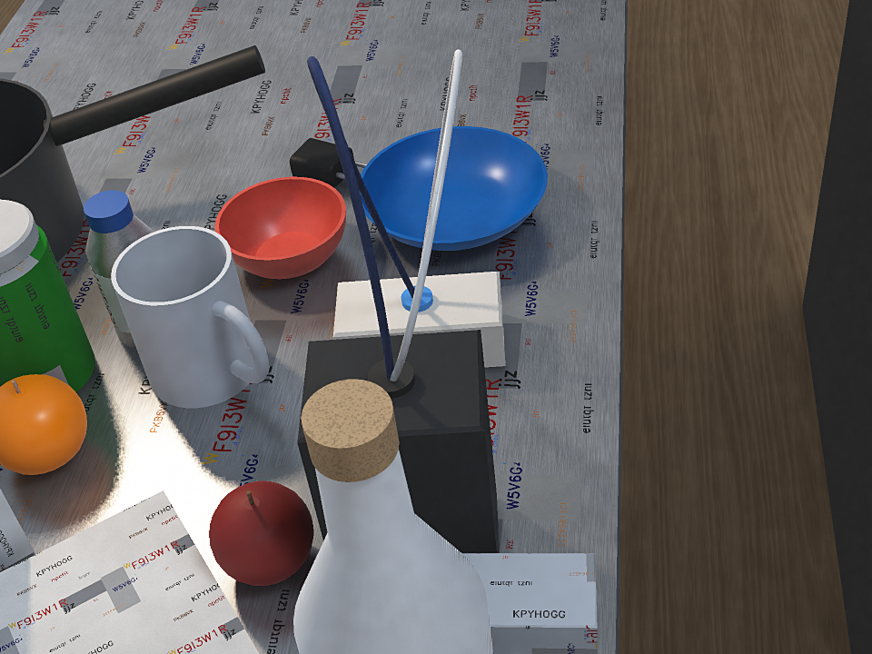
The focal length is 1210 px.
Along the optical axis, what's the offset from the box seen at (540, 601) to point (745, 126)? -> ~182.1 centimeters.
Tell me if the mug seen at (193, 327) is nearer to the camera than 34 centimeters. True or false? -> False.
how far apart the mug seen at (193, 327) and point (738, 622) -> ~109.1 centimeters.
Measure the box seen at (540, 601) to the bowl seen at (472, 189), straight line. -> ~43.2 centimeters.
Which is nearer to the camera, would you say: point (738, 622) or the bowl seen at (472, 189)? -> The bowl seen at (472, 189).
